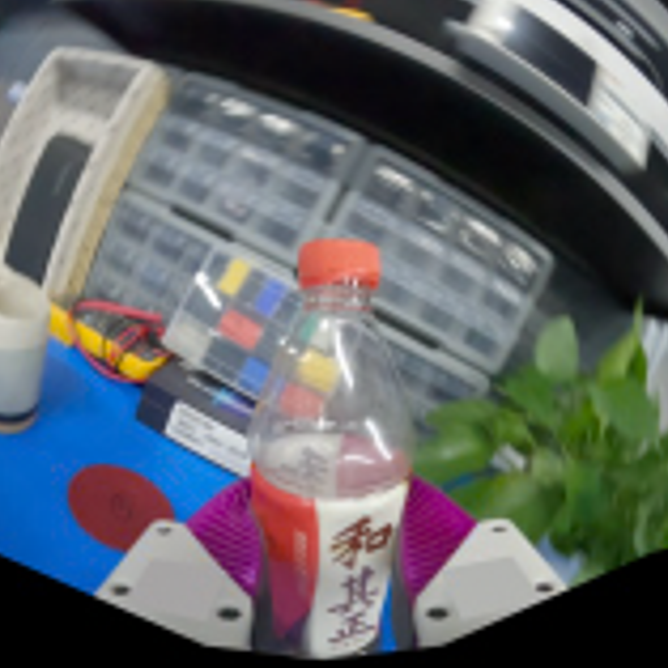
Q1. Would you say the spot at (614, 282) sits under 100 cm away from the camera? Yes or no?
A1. yes

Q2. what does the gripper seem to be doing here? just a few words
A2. gripping a drink bottle

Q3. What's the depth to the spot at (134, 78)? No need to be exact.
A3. 34 cm

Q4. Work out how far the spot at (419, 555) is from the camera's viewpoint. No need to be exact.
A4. 9 cm

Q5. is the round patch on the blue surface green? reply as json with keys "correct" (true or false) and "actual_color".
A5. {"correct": false, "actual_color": "dark red"}

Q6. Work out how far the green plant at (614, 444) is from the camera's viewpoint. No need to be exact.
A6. 29 cm

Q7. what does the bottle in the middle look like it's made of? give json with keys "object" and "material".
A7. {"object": "bottle", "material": "clear plastic"}

